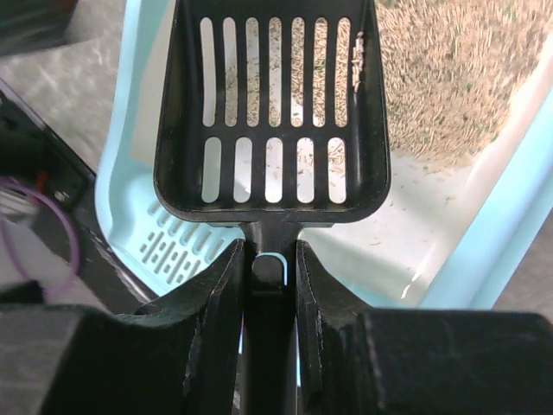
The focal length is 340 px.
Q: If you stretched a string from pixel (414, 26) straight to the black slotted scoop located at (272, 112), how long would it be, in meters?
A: roughly 0.207 m
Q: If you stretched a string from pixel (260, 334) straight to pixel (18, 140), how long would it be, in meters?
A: roughly 0.460 m
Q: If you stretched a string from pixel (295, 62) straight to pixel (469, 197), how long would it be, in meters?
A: roughly 0.214 m
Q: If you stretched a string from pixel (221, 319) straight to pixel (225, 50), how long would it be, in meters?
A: roughly 0.138 m
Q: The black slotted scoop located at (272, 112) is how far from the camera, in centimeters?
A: roughly 17.3 cm
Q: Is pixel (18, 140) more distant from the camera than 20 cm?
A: yes
